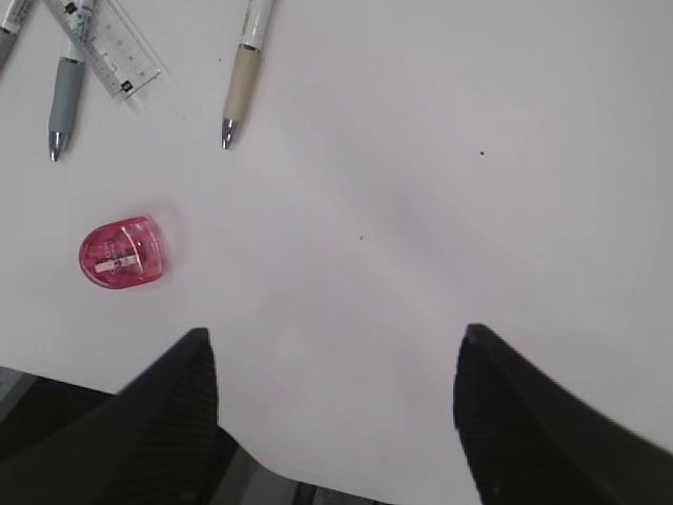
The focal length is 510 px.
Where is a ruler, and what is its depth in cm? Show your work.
Position in the image: (116, 52)
Endpoints: (81, 52), (129, 19)
Apparent size = sqrt((129 - 81)^2 + (52 - 19)^2) = 58 px
Physical size ≈ 3.1 cm
Distance from the camera = focal length * physical size / apparent size = 510 * 3.1 / 58 = 27.3 cm
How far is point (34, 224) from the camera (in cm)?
29.7
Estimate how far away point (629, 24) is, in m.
0.27
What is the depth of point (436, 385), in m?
0.29
